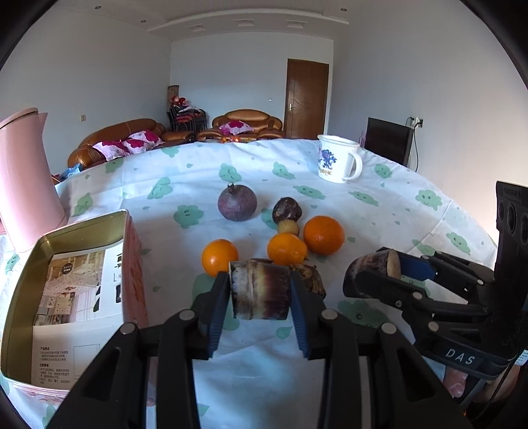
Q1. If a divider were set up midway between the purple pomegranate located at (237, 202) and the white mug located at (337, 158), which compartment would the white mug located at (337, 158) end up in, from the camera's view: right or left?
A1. Right.

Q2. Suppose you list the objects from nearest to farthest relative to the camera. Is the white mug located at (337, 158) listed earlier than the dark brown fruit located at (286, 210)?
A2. No.

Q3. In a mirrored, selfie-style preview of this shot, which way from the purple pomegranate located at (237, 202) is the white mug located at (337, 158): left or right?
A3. Left.

